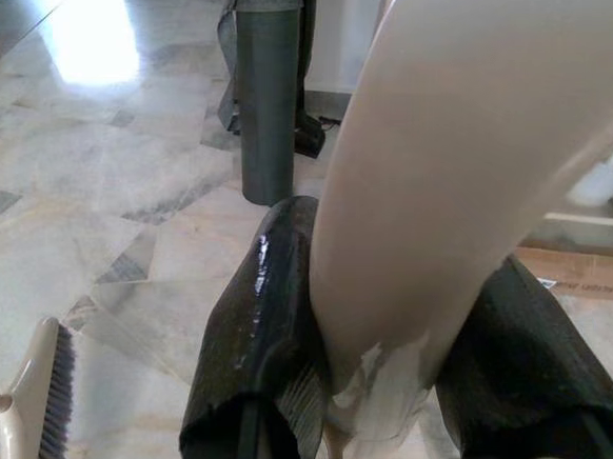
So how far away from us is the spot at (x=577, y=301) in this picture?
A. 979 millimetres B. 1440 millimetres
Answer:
A
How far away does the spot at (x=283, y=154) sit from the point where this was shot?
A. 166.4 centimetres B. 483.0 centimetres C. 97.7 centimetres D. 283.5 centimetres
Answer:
C
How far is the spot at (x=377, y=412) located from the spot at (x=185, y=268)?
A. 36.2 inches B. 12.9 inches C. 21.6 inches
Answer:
A
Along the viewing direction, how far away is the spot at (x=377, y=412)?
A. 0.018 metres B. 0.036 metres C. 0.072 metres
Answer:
C
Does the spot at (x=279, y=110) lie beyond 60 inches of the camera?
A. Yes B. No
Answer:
B
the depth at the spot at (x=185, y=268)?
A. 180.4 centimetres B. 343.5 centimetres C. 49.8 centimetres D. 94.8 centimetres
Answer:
D
